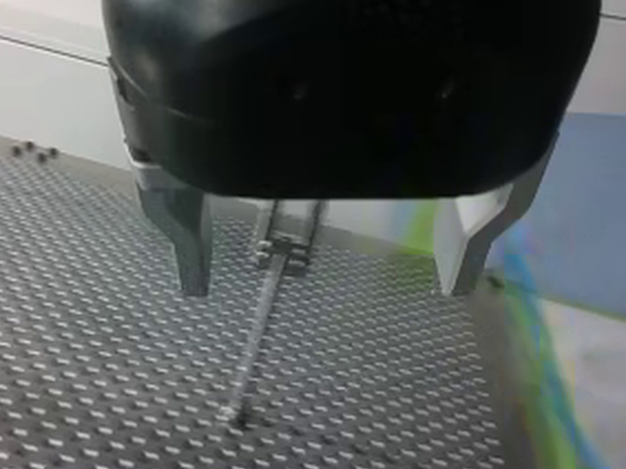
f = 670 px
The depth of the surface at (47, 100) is 1.25m.
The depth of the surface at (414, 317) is 0.62m.
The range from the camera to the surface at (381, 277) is 0.69m.
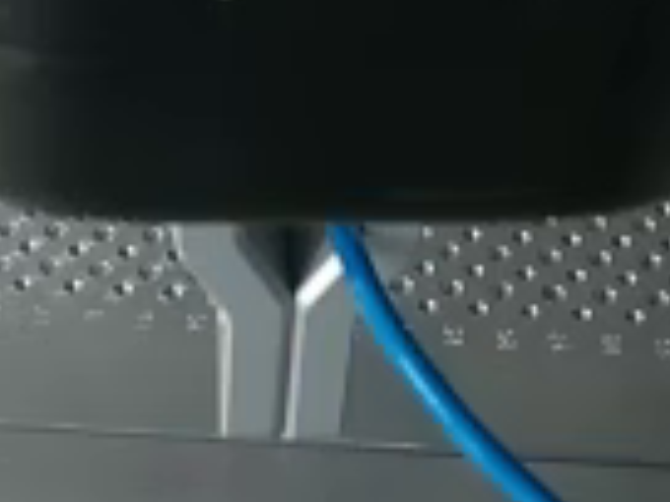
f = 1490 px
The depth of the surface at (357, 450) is 0.54m.
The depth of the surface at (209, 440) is 0.54m.
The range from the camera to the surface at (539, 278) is 0.61m.
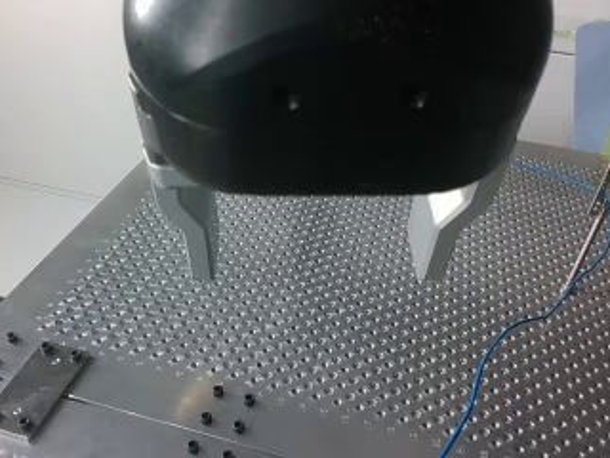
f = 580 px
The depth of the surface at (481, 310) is 0.66m.
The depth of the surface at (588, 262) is 0.75m.
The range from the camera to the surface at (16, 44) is 1.68m.
